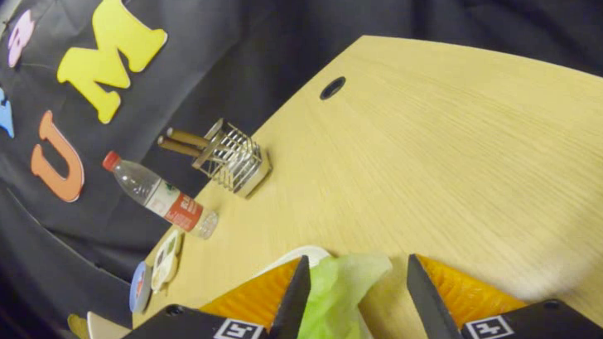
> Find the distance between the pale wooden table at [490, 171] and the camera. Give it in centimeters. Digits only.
14.7
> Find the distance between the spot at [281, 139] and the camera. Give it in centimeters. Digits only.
44.7
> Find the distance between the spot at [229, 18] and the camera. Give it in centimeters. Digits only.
58.0
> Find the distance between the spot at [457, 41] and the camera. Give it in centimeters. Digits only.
62.1
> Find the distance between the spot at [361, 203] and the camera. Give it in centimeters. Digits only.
22.6
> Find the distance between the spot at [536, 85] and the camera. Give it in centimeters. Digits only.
14.2
